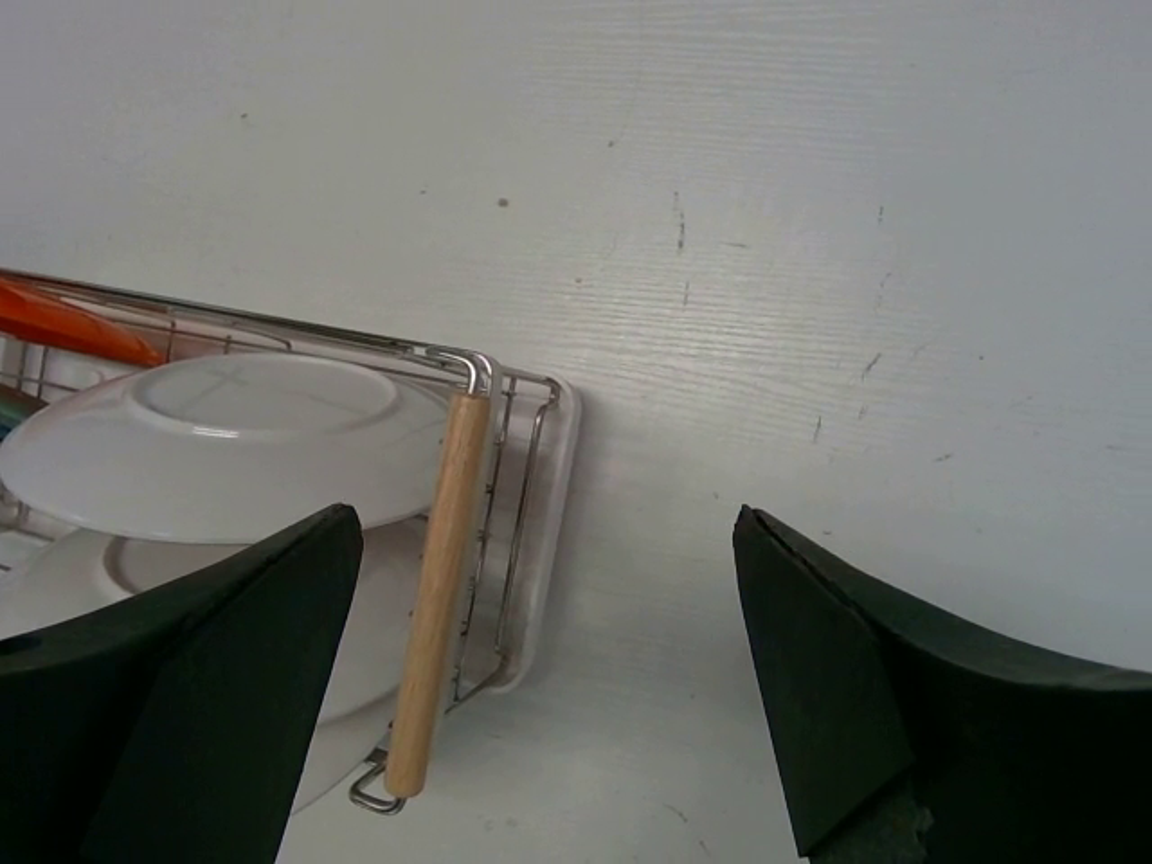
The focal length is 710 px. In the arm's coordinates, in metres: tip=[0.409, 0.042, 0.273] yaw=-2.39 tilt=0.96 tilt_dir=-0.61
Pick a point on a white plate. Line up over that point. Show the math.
White plate: at (225, 449)
Where the gripper would land: (695, 492)
Offset right in the picture: about -0.151 m
Offset up in the picture: about 0.018 m
Picture right, in the arm's axes = (cos(yaw), sin(yaw)) = (cos(-2.39), sin(-2.39)) = (-0.731, -0.683)
Picture up, in the arm's axes = (-sin(yaw), cos(yaw)) = (0.683, -0.731)
Move = offset right * picture right + offset up * picture up = -0.151 * (-0.731, -0.683) + 0.018 * (0.683, -0.731) = (0.123, 0.090) m
New position = tip + move = (0.409, 0.042) + (0.123, 0.090) = (0.532, 0.132) m
Length of the move = sqrt(0.123^2 + 0.090^2) = 0.152 m
Lined up already (within 0.02 m)? 0.152 >= 0.02, so no
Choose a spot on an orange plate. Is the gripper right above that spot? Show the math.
Orange plate: at (33, 315)
Where the gripper would land: (695, 492)
Offset right in the picture: about -0.315 m
Offset up in the picture: about 0.086 m
Picture right, in the arm's axes = (cos(yaw), sin(yaw)) = (cos(-2.39), sin(-2.39)) = (-0.731, -0.683)
Picture up, in the arm's axes = (-sin(yaw), cos(yaw)) = (0.683, -0.731)
Move = offset right * picture right + offset up * picture up = -0.315 * (-0.731, -0.683) + 0.086 * (0.683, -0.731) = (0.289, 0.152) m
New position = tip + move = (0.409, 0.042) + (0.289, 0.152) = (0.698, 0.194) m
Length of the move = sqrt(0.289^2 + 0.152^2) = 0.327 m
Lined up (within 0.02 m)? 0.327 >= 0.02, so no
